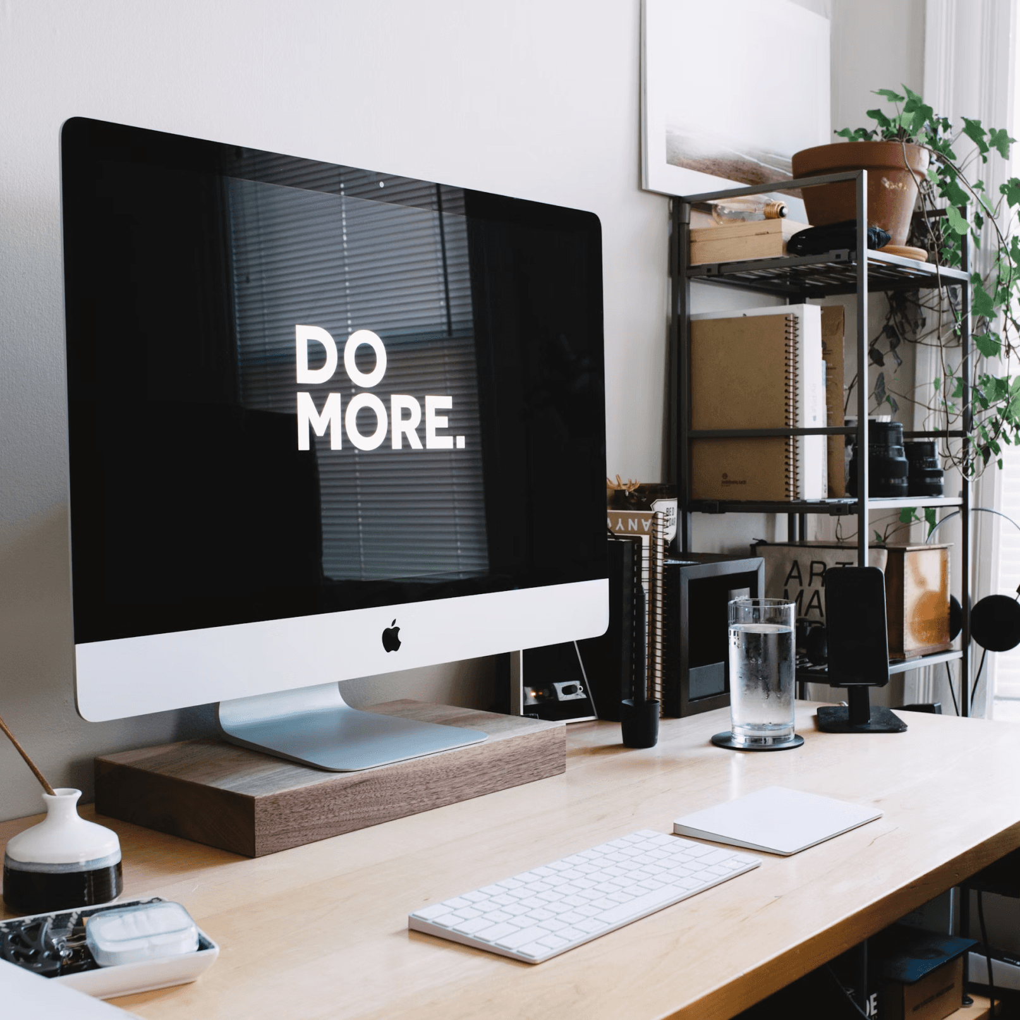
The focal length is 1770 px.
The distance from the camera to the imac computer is 1.5 metres.
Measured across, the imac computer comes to 0.5 metres.
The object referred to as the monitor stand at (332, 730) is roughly 0.2 metres long.
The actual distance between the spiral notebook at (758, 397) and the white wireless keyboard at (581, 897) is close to 1.0 metres.
